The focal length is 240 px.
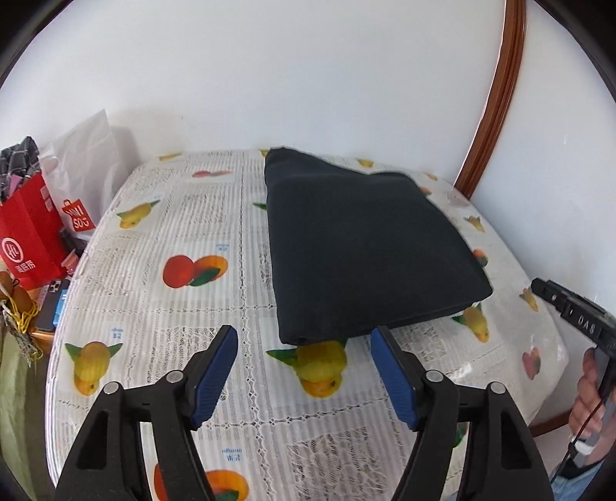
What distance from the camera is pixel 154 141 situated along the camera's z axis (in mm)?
450

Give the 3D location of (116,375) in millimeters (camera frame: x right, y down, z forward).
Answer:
(-200, 115, 176)

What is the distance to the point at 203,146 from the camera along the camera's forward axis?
0.501 meters

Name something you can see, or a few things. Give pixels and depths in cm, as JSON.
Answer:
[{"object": "fruit-print tablecloth", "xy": [185, 308], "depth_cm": 24.5}, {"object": "folded dark garment", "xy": [370, 254], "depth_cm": 26.8}]

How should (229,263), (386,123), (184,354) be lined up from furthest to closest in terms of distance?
(386,123) > (229,263) > (184,354)

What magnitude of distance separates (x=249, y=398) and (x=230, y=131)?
548 mm

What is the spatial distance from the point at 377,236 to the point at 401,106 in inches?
17.77

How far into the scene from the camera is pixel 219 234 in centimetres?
33.2

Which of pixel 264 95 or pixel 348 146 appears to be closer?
pixel 264 95

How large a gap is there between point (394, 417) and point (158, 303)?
29.1 centimetres

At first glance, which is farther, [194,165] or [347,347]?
[194,165]

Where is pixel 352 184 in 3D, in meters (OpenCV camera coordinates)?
(0.075, -0.127, 0.343)

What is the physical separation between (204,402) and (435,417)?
0.075 metres

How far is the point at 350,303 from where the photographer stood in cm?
23.3

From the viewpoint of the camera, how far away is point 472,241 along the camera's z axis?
46.7cm

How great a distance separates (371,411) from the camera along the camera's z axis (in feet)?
0.660

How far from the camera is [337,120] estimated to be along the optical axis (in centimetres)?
50.2

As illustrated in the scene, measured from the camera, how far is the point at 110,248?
0.925 ft
